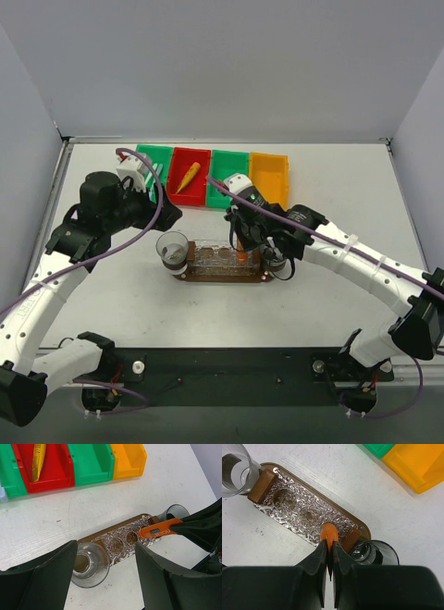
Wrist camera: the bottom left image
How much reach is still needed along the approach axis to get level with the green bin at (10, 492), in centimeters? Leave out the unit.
18.2
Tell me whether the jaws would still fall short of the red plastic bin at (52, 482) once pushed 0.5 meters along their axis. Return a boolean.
False
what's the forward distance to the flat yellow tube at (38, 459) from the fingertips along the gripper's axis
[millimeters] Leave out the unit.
277
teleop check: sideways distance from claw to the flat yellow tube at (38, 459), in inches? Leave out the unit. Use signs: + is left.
+7.4
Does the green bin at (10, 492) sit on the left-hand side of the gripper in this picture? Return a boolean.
True
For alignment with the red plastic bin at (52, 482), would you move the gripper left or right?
left
